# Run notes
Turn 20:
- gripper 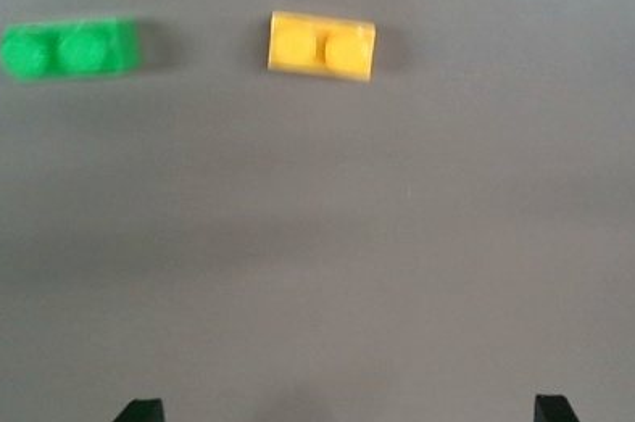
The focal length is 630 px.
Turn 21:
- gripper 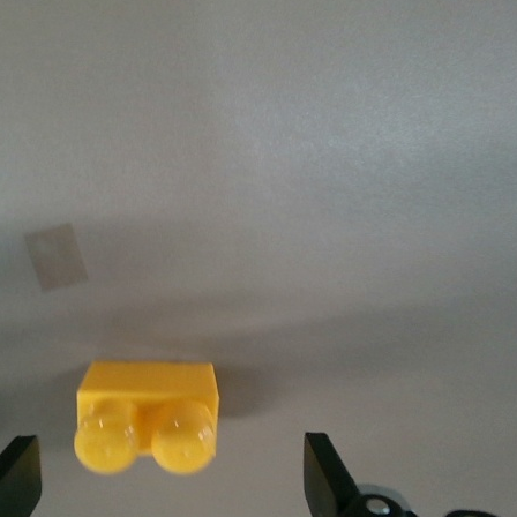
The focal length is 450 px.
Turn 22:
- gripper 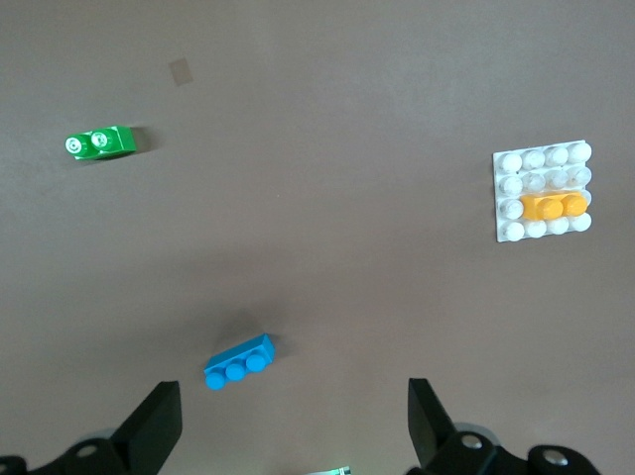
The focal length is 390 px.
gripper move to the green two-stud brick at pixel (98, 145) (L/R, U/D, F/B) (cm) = 26 left; 15 up; 31 forward
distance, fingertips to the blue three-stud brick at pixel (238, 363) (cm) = 40
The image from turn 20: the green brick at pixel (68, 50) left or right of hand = left
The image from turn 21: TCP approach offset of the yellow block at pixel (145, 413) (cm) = 4
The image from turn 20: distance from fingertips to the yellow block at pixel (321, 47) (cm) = 26
